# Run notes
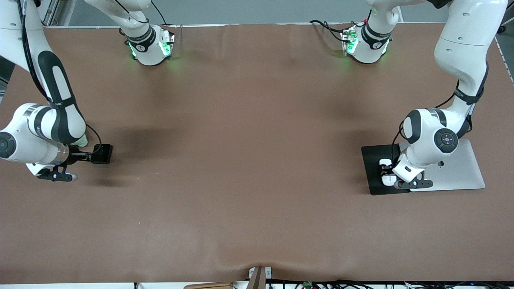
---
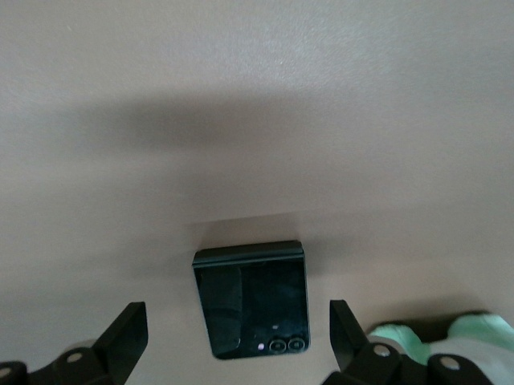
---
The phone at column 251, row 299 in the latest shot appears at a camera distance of 0.211 meters.
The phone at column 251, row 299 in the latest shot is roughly 0.071 meters across.
